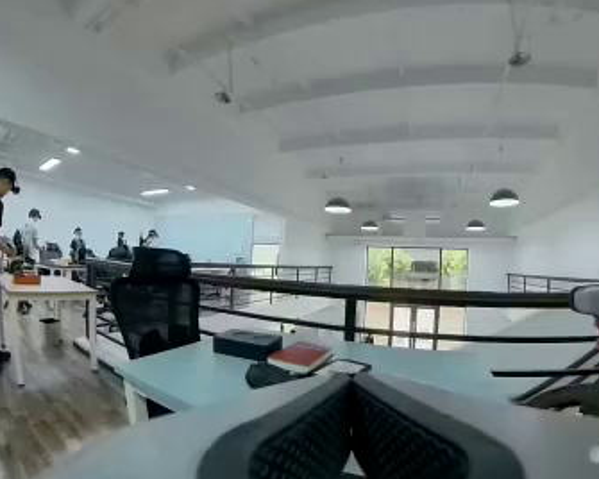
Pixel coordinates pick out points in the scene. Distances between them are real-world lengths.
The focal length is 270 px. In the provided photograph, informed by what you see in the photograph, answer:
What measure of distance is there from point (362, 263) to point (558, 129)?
16.011 ft

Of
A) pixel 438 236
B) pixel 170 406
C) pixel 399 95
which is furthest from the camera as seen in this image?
pixel 438 236

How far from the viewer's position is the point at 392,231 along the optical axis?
6.032 meters

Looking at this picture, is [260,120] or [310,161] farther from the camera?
[310,161]

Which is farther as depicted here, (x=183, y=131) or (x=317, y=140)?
(x=317, y=140)

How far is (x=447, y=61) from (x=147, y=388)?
4180mm

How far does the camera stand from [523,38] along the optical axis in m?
2.034

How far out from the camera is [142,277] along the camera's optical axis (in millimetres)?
1231

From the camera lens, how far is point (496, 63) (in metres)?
2.556

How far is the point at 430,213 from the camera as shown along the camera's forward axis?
18.803 ft

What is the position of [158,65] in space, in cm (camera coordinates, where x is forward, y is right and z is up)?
(310.3, -192.2, 227.5)

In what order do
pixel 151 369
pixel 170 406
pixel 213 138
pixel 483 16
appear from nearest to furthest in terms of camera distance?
pixel 170 406, pixel 151 369, pixel 483 16, pixel 213 138

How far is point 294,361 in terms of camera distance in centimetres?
90.6

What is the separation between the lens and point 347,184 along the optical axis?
6503 mm

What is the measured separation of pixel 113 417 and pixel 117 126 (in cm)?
293.6

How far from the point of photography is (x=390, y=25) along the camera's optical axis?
249.2cm

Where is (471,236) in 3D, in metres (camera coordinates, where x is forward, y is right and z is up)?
(5.412, 3.909, 0.076)

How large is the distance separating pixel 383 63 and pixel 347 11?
3.741 ft

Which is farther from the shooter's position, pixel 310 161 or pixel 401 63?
pixel 310 161

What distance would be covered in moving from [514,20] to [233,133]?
14.433ft

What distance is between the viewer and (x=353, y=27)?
262.4cm

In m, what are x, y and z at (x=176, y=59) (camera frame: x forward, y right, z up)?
(3.136, -1.694, 2.355)

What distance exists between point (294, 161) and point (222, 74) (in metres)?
2.936
